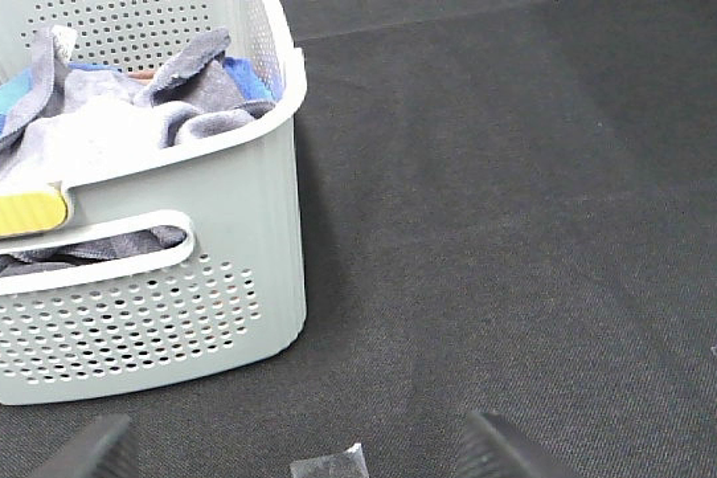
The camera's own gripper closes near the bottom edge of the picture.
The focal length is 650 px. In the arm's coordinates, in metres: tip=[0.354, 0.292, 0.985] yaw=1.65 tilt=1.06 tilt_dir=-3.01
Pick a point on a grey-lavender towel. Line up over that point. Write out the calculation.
Grey-lavender towel: pixel (127, 114)
Going straight down, the gripper lands: below the image
Offset right in the image ≈ -0.121 m
Offset up in the image ≈ 0.317 m
Image right, in the arm's axes = (cos(yaw), sin(yaw)) = (cos(1.65), sin(1.65)) = (-0.079, 0.997)
Image up, in the arm's axes = (-sin(yaw), cos(yaw)) = (-0.997, -0.079)
Move = offset right · image right + offset up · image up = -0.121 · (-0.079, 0.997) + 0.317 · (-0.997, -0.079) = (-0.306, -0.146) m
Target = tip + move = (0.354, 0.292) + (-0.306, -0.146) = (0.048, 0.146) m
Distance to move = √((-0.306)² + (-0.146)²) = 0.339 m
Lined up already (within 0.02 m)? 0.339 ≥ 0.02, so no
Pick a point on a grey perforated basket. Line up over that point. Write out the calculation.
Grey perforated basket: pixel (127, 318)
Going straight down, the gripper lands: below the image
Offset right in the image ≈ -0.106 m
Offset up in the image ≈ 0.169 m
Image right, in the arm's axes = (cos(yaw), sin(yaw)) = (cos(1.65), sin(1.65)) = (-0.079, 0.997)
Image up, in the arm's axes = (-sin(yaw), cos(yaw)) = (-0.997, -0.079)
Move = offset right · image right + offset up · image up = -0.106 · (-0.079, 0.997) + 0.169 · (-0.997, -0.079) = (-0.160, -0.119) m
Target = tip + move = (0.354, 0.292) + (-0.160, -0.119) = (0.194, 0.173) m
Distance to move = √((-0.160)² + (-0.119)²) = 0.199 m
Lined up already (within 0.02 m)? 0.199 ≥ 0.02, so no
